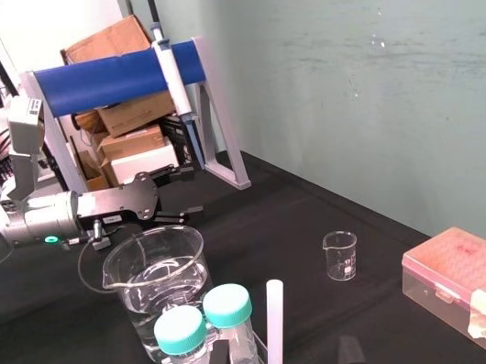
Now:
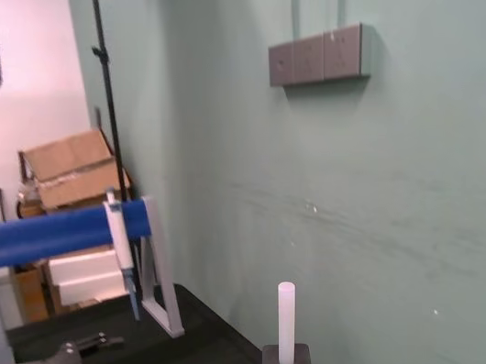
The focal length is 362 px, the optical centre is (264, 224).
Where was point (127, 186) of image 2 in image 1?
hidden
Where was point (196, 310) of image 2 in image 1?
[259, 168]
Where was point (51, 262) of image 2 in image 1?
[113, 162]
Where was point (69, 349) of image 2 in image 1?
[143, 178]
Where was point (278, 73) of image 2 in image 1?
out of view
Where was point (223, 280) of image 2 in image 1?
[281, 157]
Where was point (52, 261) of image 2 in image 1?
[113, 162]
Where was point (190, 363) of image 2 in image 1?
[261, 207]
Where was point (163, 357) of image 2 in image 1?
[233, 204]
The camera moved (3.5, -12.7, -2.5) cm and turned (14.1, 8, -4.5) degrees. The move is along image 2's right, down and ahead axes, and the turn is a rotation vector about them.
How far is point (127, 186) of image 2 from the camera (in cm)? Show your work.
Match in image 1: hidden, so can't triangulate
Depth ~ 186.9 cm
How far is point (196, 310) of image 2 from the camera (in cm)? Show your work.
Match in image 1: (259, 168)
Lens distortion: small
With the camera's turn undone = (259, 168) rotated by (-14.1, -8, 4.5) degrees = (209, 255)
Shift in y = 255 - 310 = -55 px
Pixels from centre = 255 - 224 = 31 px
Depth = (focal length * move down - pixels from centre * move ahead) / shift = (362 * (-12.7) - 31 * (-2.5)) / (-55) = (-4597.4 - (-77.5)) / (-55) = -4519.9 / (-55) = 82.2 cm
